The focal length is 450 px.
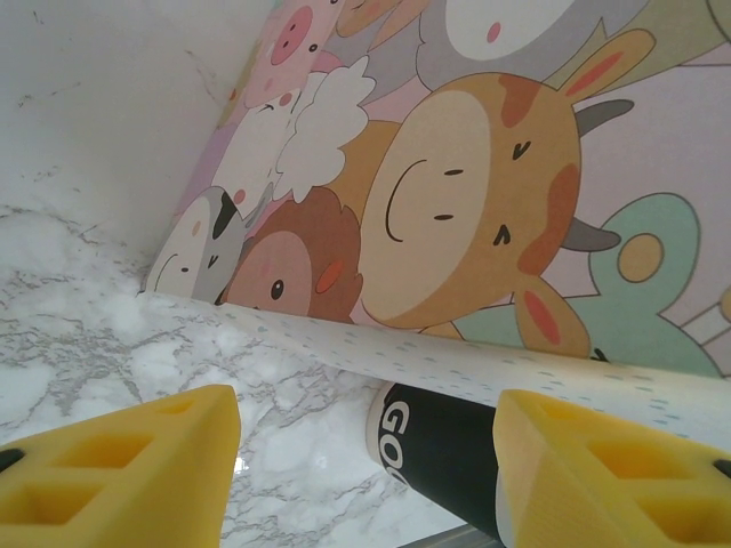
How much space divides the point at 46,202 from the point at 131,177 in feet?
0.099

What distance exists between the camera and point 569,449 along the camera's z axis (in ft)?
0.219

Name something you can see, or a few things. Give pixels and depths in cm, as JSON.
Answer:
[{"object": "cartoon-printed paper bag", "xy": [457, 171], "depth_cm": 9.0}]

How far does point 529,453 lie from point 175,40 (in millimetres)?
192

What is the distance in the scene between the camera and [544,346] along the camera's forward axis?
6.8 centimetres

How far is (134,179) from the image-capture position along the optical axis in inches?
6.68

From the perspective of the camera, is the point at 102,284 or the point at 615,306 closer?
the point at 615,306

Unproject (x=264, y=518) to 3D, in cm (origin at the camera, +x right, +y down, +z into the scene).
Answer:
(-5.0, 12.4, 22.2)

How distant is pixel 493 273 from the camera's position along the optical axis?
0.077 m

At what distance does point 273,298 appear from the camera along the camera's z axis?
11.7cm

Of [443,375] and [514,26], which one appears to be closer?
[514,26]

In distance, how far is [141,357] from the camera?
175 millimetres

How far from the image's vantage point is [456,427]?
22.9 cm

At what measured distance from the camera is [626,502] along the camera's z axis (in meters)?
0.055

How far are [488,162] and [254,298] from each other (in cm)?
7.2

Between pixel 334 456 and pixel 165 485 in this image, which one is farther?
pixel 334 456

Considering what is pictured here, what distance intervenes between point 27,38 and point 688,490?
203 mm

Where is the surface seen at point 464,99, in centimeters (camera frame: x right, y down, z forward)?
(2.2, -3.7, 9.5)
